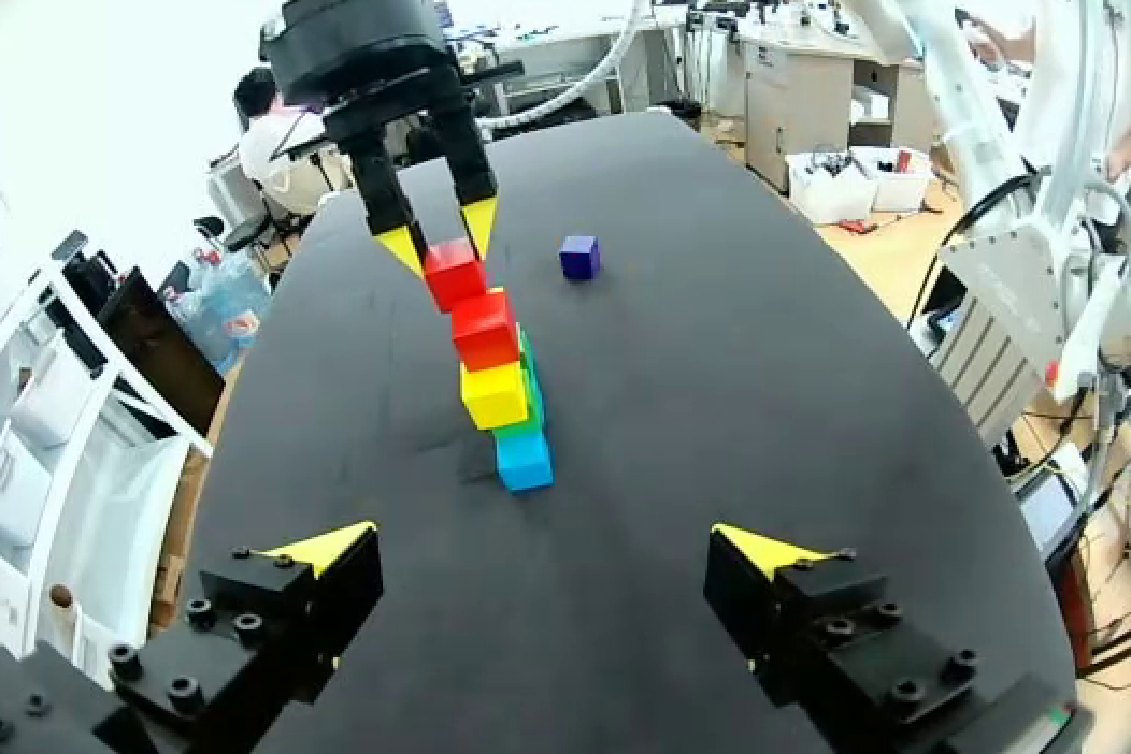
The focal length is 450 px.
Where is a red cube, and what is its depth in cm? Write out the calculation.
Position in the image: (484, 323)
Edge pixels: (475, 298), (494, 366)
Size in pixels = √((494 − 475)² + (366 − 298)²) = 71 px
Actual size ≈ 4.0 cm
Distance = focal length × actual size ÷ size in pixels = 450 × 4.0 ÷ 71 = 25.4 cm
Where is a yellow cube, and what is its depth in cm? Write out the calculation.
Position in the image: (493, 394)
Edge pixels: (463, 398), (525, 393)
Size in pixels = √((525 − 463)² + (398 − 393)²) = 62 px
Actual size ≈ 3.4 cm
Distance = focal length × actual size ÷ size in pixels = 450 × 3.4 ÷ 62 = 24.7 cm
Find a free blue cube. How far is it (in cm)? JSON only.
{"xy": [523, 454], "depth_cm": 28.0}
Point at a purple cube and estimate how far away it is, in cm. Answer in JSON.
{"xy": [579, 254], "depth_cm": 41.6}
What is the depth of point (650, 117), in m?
0.728
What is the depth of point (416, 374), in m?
0.393
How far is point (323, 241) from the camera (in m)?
0.638
